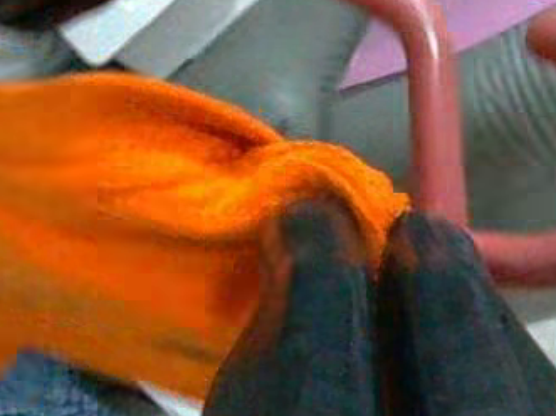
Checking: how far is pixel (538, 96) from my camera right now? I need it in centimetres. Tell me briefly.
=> Maybe 83.8 centimeters.
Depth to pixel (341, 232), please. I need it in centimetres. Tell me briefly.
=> Estimated at 8.2 centimeters.
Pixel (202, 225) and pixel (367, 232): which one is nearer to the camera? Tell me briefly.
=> The closer one is pixel (367, 232).
